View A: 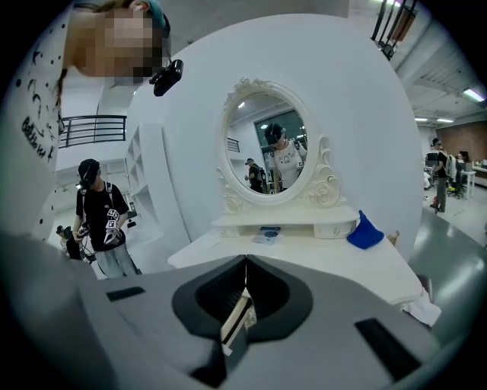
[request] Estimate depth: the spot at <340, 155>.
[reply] around 40.6 cm
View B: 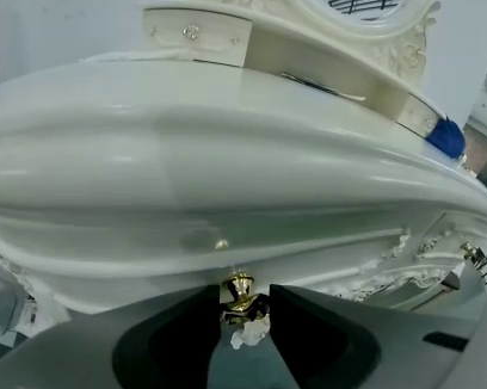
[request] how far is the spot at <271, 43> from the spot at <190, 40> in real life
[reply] around 14.1 cm
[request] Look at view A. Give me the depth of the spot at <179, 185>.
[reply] around 101.4 cm
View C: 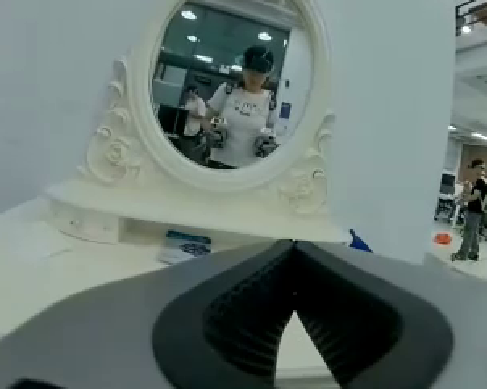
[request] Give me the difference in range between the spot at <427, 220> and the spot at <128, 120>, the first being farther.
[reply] around 26.6 cm
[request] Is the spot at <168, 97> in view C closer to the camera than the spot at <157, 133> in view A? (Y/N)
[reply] Y
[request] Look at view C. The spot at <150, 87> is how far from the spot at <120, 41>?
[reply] around 16.0 cm
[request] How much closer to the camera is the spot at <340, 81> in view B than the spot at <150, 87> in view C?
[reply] 24.2 cm
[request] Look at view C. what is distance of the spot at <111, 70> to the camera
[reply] around 56.8 cm
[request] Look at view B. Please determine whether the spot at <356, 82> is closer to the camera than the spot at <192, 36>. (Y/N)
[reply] N
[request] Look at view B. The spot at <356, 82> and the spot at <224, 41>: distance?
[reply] around 30.7 cm
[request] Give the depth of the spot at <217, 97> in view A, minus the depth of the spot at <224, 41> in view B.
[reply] 38.1 cm
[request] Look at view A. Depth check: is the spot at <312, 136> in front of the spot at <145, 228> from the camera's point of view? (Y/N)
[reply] Y
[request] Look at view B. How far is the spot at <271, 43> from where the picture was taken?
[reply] around 26.4 cm
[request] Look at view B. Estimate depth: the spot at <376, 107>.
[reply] around 38.7 cm
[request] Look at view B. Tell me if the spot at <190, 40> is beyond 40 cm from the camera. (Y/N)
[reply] N
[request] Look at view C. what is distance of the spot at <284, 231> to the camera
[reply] around 60.3 cm
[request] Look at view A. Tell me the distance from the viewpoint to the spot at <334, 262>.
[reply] around 28.2 cm
